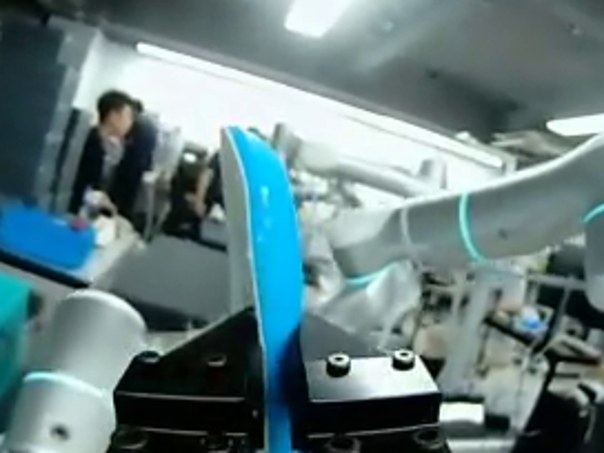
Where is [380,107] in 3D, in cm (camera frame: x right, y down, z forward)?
(80.5, -117.9, 458.2)

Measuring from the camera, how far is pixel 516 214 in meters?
0.47

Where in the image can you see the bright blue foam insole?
(274,267)

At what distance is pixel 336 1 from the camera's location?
103.07 inches

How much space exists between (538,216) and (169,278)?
1.43m

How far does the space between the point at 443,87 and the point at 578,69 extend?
5.301 feet

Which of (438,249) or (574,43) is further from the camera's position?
(574,43)

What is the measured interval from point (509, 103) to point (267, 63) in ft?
8.54

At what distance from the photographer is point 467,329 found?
2075 mm

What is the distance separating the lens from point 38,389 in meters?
0.33

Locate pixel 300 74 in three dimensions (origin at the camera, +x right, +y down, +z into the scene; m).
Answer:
(-0.003, -1.516, 4.530)

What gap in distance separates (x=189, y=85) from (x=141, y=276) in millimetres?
3502

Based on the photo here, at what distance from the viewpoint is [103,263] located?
154.4cm

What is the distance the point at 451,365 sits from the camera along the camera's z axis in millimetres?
2091

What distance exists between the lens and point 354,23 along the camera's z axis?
3.84 m

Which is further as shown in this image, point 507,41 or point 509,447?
point 507,41

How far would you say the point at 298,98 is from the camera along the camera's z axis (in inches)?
185.06

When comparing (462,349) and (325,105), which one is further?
(325,105)
